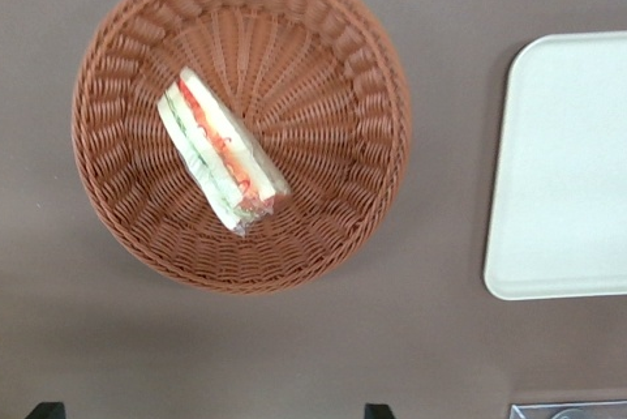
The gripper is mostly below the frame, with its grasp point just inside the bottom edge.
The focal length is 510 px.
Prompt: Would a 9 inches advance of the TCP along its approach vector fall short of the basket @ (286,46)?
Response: Yes.

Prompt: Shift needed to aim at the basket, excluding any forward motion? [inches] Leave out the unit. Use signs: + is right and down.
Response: 1.6, -7.2

